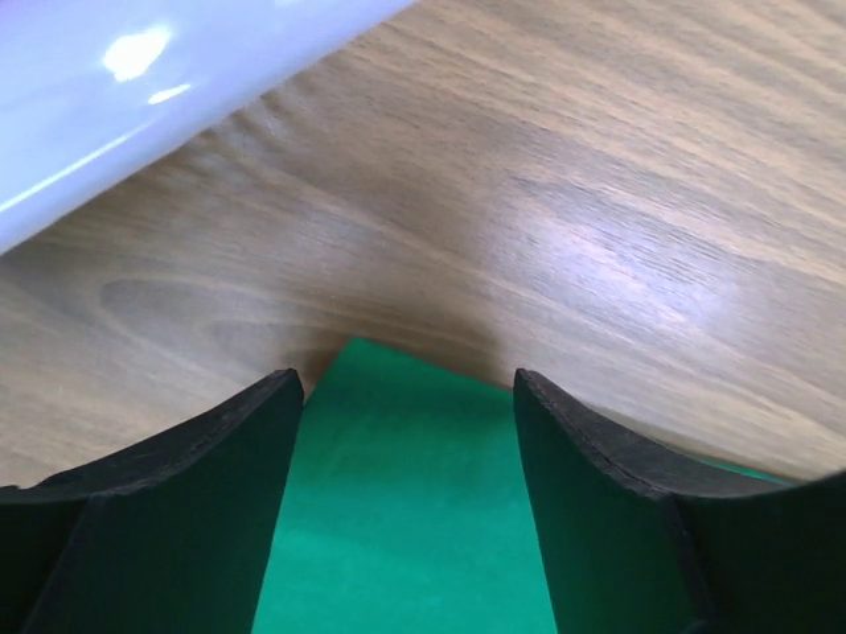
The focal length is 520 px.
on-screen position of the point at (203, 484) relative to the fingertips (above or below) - below
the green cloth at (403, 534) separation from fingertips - 6.5cm
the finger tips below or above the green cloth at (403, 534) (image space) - above
